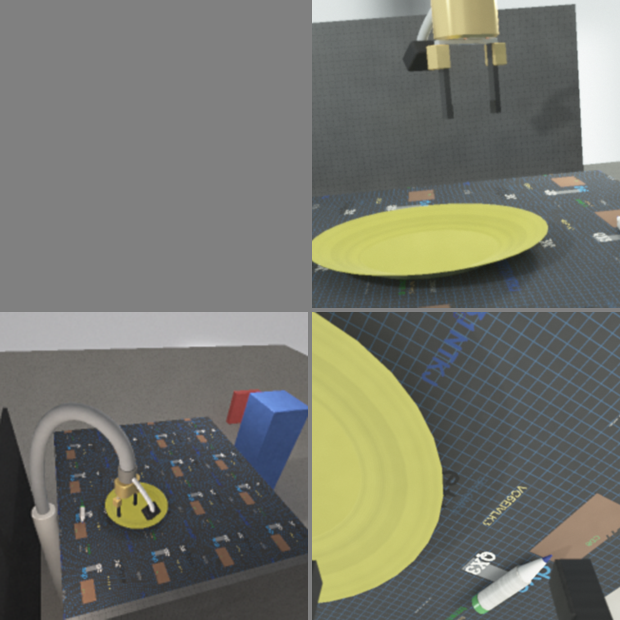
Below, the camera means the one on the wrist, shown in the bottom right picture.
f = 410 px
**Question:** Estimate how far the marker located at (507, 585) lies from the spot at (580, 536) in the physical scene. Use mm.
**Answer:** 69

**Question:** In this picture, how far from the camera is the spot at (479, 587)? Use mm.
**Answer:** 356

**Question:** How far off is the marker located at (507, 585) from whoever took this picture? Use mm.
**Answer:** 333

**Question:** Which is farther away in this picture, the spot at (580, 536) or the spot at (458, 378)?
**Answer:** spot at (580, 536)

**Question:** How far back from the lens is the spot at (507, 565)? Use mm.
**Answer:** 339

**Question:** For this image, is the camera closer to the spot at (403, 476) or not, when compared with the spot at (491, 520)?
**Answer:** yes

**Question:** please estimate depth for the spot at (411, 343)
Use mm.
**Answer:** 214

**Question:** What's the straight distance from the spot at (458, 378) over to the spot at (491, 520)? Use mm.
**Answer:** 118

